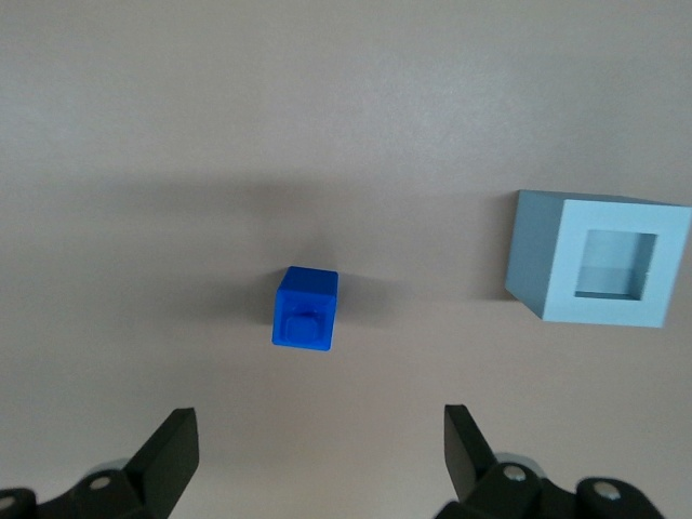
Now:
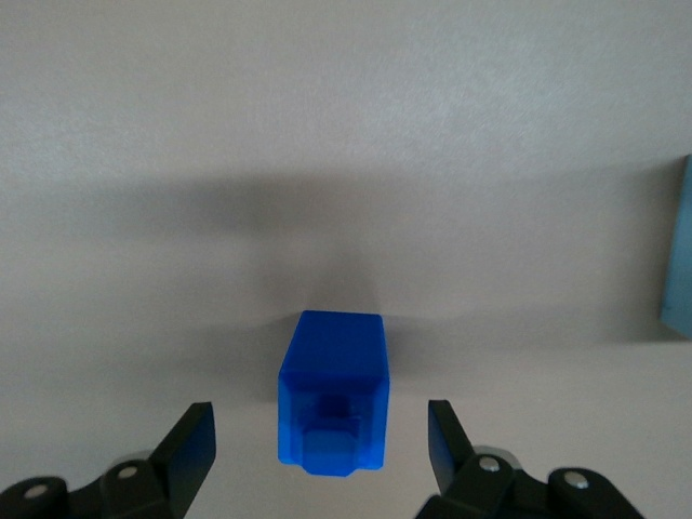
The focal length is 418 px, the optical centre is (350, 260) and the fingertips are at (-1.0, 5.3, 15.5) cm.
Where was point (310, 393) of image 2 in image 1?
[293, 302]
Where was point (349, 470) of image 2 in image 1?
[312, 343]
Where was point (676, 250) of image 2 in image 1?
[514, 246]
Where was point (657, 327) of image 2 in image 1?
[502, 290]
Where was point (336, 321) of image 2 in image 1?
[309, 273]
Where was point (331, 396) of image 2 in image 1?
[304, 305]
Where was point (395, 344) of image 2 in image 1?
[344, 291]
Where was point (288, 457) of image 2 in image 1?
[278, 339]
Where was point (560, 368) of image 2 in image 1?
[445, 313]
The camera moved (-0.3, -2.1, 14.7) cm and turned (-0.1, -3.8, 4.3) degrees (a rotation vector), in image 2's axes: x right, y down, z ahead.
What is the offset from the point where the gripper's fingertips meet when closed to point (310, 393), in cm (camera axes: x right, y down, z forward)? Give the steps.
Same point in image 1: (293, 302)
Lens distortion: small
With the camera's turn undone = (293, 302) rotated by (0.1, 3.8, -4.3) degrees = (324, 304)
Disparity in y = 304 − 393 = -89 px
Pixels from centre = 304 − 260 = 44 px
Depth = (focal length × move down − pixels from centre × move ahead) ÷ disparity = (418 × (-2.1) − 44 × 14.7) ÷ (-89) = (-877.8 − 646.8) ÷ (-89) = -1524.6 ÷ (-89) = 17.1 cm
Right of the camera = (x − centre x) × depth ÷ focal length = (310 − 350) × 17.1 ÷ 418 = -1.6 cm
Down from the camera = (y − centre y) × depth ÷ focal length = (393 − 260) × 17.1 ÷ 418 = 5.4 cm
From the fingertips = (right, down, depth) − fingertips = (-1.6, 5.4, 17.1) − (-1.0, 5.3, 15.5) = (-0.6, 0.1, 1.6) cm
Between the fingers? no
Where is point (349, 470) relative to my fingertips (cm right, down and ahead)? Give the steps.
Same point in image 1: (312, 343)
Lens distortion: small
With the camera's turn undone = (312, 343) rotated by (0.1, 3.8, -4.3) degrees = (346, 344)
Disparity in y = 344 − 470 = -126 px
Pixels from centre = 344 − 260 = 84 px
Depth = (focal length × move down − pixels from centre × move ahead) ÷ disparity = (418 × (-2.1) − 84 × 14.7) ÷ (-126) = (-877.8 − 1234.8) ÷ (-126) = -2112.6 ÷ (-126) = 16.8 cm
Right of the camera = (x − centre x) × depth ÷ focal length = (349 − 350) × 16.8 ÷ 418 = 0.0 cm
Down from the camera = (y − centre y) × depth ÷ focal length = (470 − 260) × 16.8 ÷ 418 = 8.4 cm
From the fingertips = (right, down, depth) − fingertips = (0.0, 8.4, 16.8) − (-1.0, 5.3, 15.5) = (1.0, 3.1, 1.3) cm
Between the fingers? no
